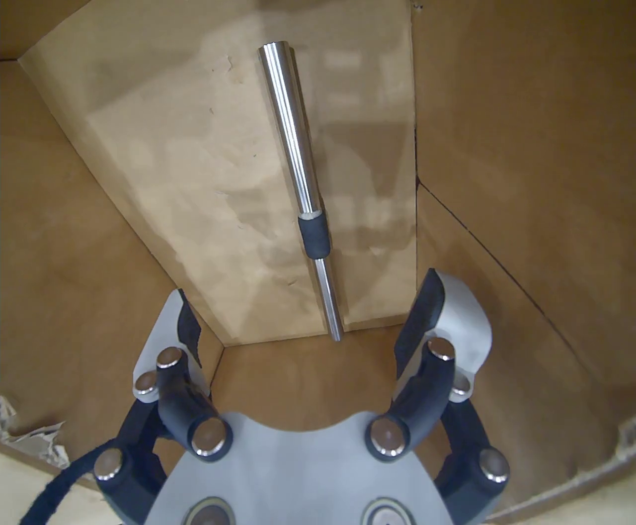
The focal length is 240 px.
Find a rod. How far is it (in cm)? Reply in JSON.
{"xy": [299, 150], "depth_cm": 14.1}
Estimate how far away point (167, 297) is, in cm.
21.7
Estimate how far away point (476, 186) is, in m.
0.094
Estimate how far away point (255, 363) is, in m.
0.257
